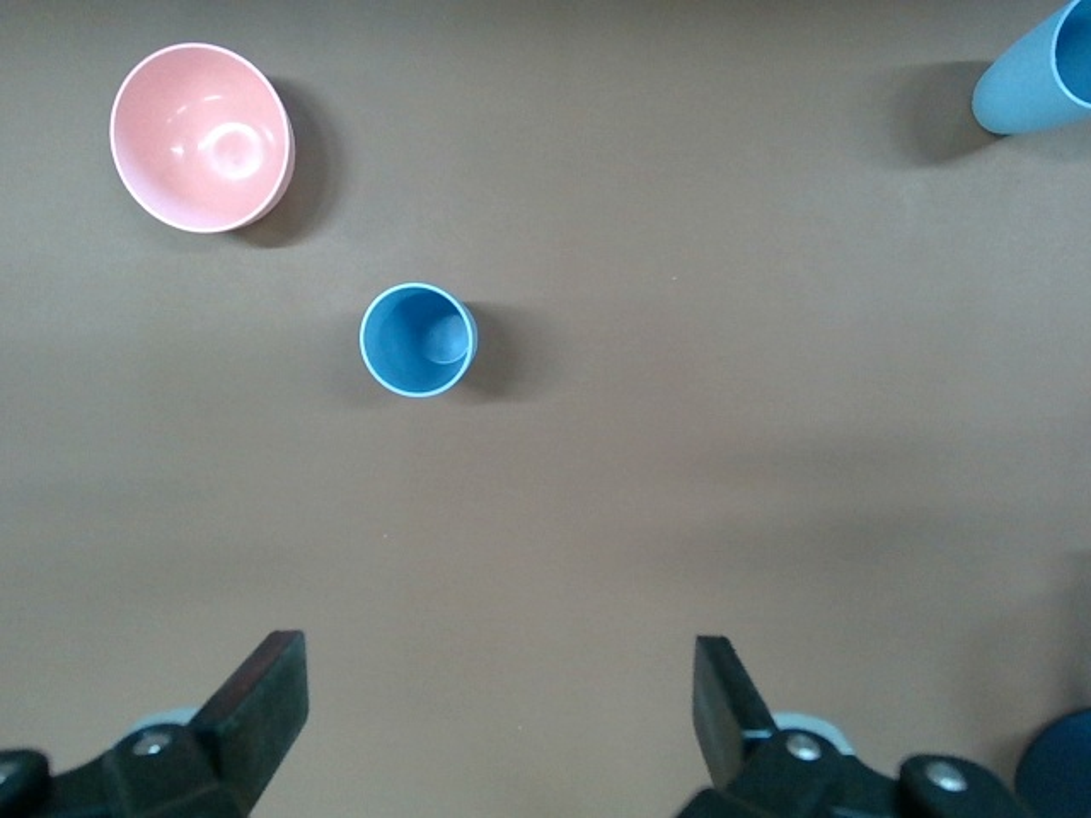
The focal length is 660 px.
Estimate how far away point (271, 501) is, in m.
0.587
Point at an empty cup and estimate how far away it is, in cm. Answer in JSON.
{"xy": [418, 341], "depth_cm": 55.7}
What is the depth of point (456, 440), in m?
0.575
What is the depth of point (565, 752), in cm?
61.8
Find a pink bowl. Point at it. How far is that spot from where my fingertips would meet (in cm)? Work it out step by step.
Where the fingertips would meet: at (506, 651), depth ≈ 16.4 cm
Pink bowl: at (200, 138), depth ≈ 52.6 cm
Ahead = object depth − fingertip depth = 52.6 − 16.4 = 36.2 cm
Right of the fingertips ≈ -27.0 cm
Down from the fingertips ≈ -27.9 cm
Distance = √(ahead² + right² + down²) = √(36.2² + (-27.0)² + (-27.9)²) = 53.1 cm
